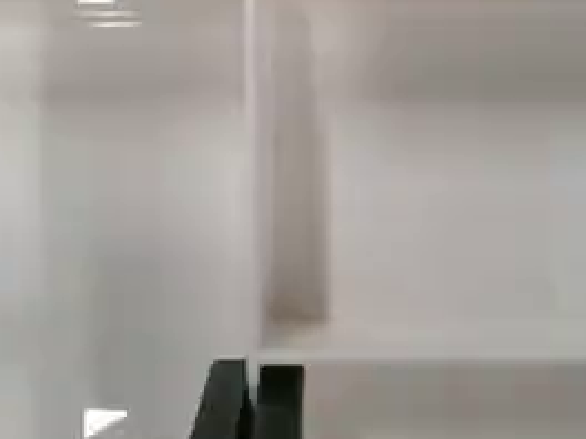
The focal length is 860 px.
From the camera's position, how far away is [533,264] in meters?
0.189

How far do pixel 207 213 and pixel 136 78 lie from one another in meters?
0.033

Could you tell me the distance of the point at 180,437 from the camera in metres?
0.192

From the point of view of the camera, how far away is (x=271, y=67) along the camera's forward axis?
0.169 meters

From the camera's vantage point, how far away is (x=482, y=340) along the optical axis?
0.180 meters

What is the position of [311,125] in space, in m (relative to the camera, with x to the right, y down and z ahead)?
(0.004, -0.021, 0.186)

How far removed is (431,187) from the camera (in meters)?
0.188

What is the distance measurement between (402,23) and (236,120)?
0.042 metres

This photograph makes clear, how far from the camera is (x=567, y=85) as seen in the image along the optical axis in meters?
0.186

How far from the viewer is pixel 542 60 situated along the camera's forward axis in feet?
0.610

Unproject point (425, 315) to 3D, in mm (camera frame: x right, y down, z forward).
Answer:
(29, 20, 189)

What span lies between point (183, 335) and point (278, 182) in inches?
1.51

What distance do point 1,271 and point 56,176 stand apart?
0.024 m

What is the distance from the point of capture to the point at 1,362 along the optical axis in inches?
7.44

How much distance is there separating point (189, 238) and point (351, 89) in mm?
47

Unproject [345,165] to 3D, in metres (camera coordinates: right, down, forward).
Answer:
(0.011, -0.012, 0.187)

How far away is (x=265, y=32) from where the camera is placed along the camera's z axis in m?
0.166

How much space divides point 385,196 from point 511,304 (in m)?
0.036
